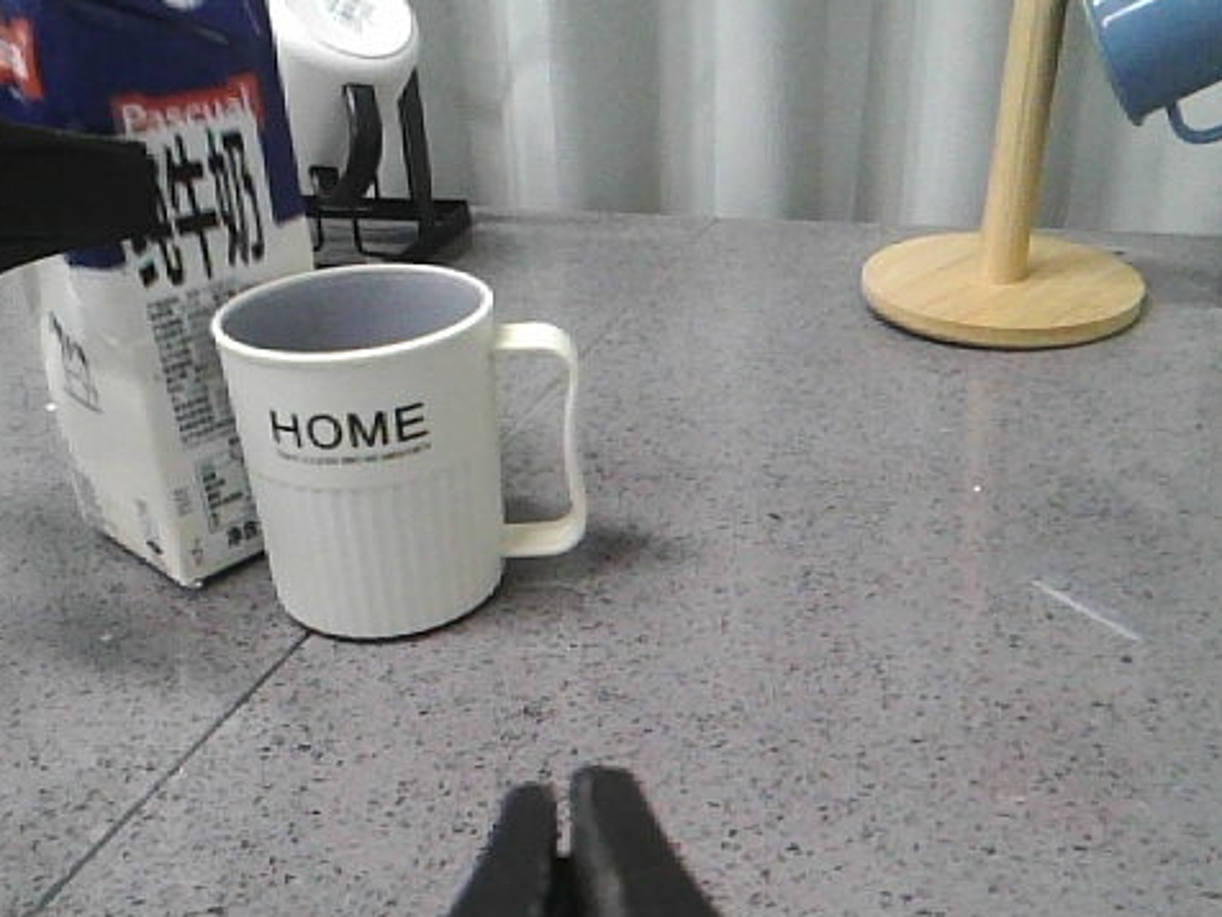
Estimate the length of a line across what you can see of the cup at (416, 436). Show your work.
Physical span ≈ 11.4 cm
Edge pixels: (373, 265), (462, 617)
Span in the image = sqrt((462 - 373)^2 + (617 - 265)^2) = 363 px
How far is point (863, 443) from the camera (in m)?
0.49
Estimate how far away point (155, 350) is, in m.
0.38
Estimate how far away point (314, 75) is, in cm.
61.0
